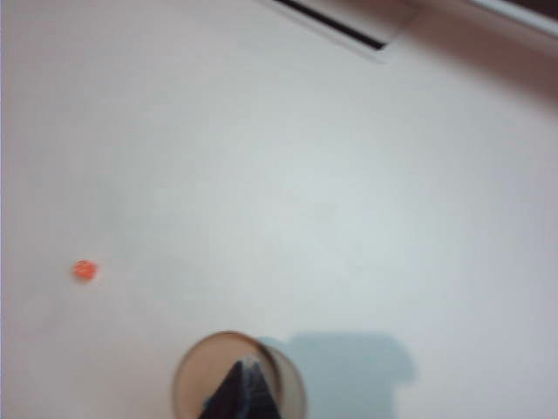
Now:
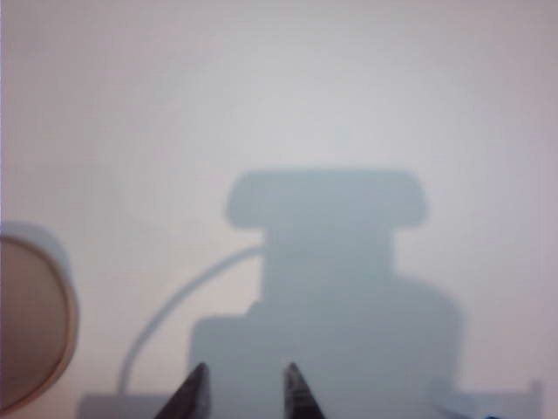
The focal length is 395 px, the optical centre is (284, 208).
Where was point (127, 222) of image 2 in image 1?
[334, 357]
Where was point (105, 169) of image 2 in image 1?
[325, 321]
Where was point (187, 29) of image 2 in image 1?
[383, 249]
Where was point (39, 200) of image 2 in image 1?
[284, 330]
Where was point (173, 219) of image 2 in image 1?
[363, 363]
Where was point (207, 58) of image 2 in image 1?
[393, 269]
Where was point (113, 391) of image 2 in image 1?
out of view
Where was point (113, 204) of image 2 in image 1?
[327, 344]
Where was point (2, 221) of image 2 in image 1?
[260, 337]
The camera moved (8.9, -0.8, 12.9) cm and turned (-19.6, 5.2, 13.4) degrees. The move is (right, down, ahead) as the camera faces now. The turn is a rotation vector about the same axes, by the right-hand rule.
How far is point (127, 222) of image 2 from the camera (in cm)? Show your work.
In image 1: (334, 357)
Lens distortion: small
Without the rotation = (334, 357) rotated by (19.6, -5.2, -13.4) degrees = (312, 205)
Parallax in x = 312 - 127 = 185 px
Pixels from centre = 312 - 284 = 28 px
Depth = (focal length * move right - pixels from centre * move ahead) / parallax = (395 * 8.9 - 28 * 12.9) / 185 = (3515.5 - 361.2) / 185 = 3154.3 / 185 = 17.1 cm
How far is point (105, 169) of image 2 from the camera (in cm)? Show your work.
In image 1: (325, 321)
Lens distortion: small
Without the rotation = (325, 321) rotated by (19.6, -5.2, -13.4) degrees = (297, 176)
Parallax in x = 297 - 105 = 192 px
Pixels from centre = 297 - 284 = 13 px
Depth = (focal length * move right - pixels from centre * move ahead) / parallax = (395 * 8.9 - 13 * 12.9) / 192 = (3515.5 - 167.7) / 192 = 3347.8 / 192 = 17.4 cm
